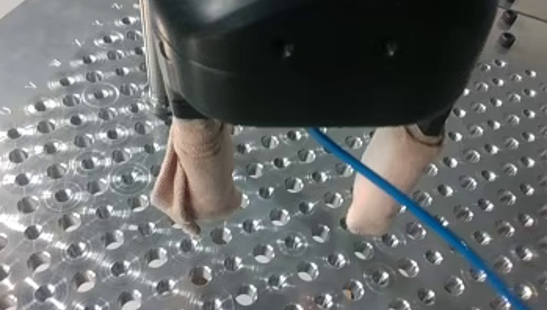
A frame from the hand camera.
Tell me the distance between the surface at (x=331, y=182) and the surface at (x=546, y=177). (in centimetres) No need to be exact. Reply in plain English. The estimated distance from the surface at (x=546, y=177) to the surface at (x=331, y=182) is 12 cm.
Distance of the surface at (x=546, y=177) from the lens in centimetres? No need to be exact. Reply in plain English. The picture puts the surface at (x=546, y=177) at a depth of 25 cm.
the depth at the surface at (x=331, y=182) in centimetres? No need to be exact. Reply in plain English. The estimated depth of the surface at (x=331, y=182) from the camera is 23 cm.
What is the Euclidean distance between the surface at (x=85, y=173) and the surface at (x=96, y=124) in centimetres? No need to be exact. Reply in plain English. In the real scene, the surface at (x=85, y=173) and the surface at (x=96, y=124) are separated by 3 cm, point to point.
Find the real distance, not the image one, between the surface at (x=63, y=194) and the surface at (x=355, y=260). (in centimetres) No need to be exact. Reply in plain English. The surface at (x=63, y=194) and the surface at (x=355, y=260) sit about 13 cm from each other.
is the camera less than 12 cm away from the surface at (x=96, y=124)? no
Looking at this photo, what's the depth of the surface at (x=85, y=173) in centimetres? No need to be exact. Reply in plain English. The surface at (x=85, y=173) has a depth from the camera of 22 cm.
